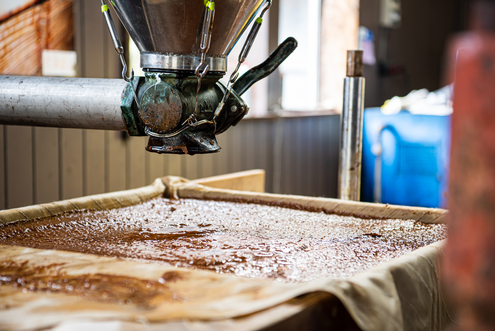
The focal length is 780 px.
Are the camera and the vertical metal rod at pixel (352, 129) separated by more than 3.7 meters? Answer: No
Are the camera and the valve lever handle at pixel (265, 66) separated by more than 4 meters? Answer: No
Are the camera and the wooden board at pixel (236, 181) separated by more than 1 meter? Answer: Yes
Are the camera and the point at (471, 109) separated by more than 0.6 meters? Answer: Yes
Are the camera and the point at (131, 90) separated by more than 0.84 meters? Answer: Yes
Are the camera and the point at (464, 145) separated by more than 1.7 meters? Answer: No
